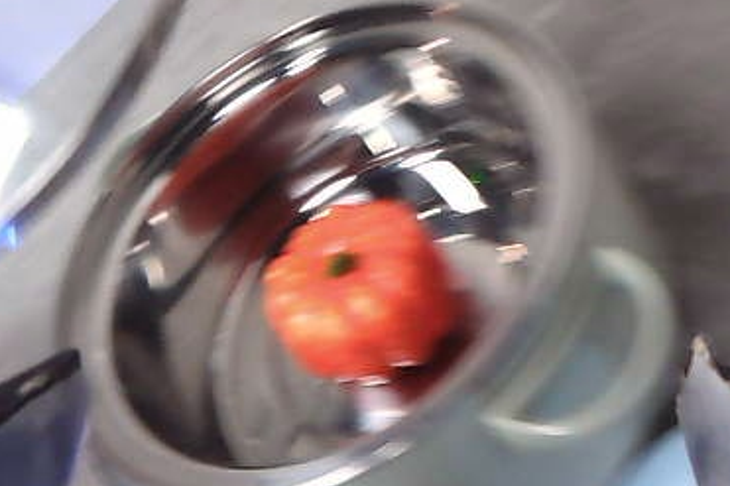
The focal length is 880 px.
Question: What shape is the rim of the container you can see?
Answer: The rim is round, looking like an oval from this angle.

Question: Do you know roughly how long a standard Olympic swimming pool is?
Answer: A standard Olympic swimming pool is 50 metres long.

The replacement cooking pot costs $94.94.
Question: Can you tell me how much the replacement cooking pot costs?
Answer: $94.94

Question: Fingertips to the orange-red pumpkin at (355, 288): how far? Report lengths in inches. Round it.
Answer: 9 inches.

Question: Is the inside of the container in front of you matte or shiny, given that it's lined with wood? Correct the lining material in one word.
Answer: Metal

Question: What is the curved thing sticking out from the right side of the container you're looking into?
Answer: A handle

